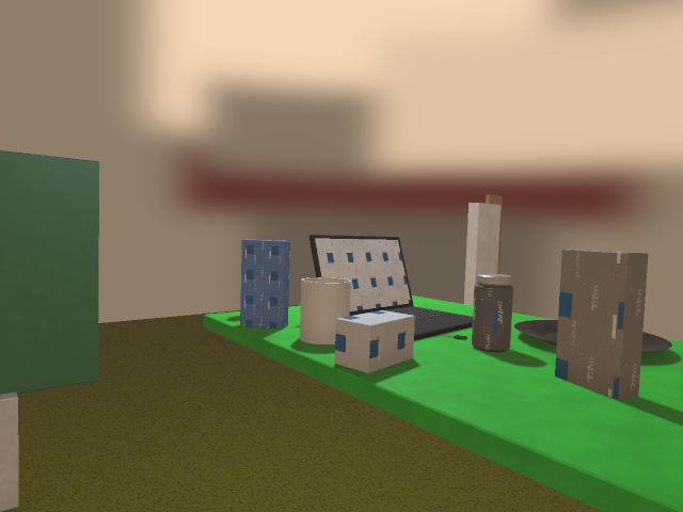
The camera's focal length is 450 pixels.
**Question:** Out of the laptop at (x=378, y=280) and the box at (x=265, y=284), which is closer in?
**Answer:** the box

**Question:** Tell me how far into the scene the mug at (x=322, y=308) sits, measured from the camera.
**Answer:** 78.3 cm

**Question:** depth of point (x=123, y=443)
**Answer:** 209.9 cm

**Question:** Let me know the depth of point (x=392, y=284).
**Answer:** 112.9 cm

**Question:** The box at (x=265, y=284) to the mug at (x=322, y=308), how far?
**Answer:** 17.1 cm

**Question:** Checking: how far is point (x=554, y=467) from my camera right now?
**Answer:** 40.6 cm

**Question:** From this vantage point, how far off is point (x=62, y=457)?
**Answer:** 195.7 cm

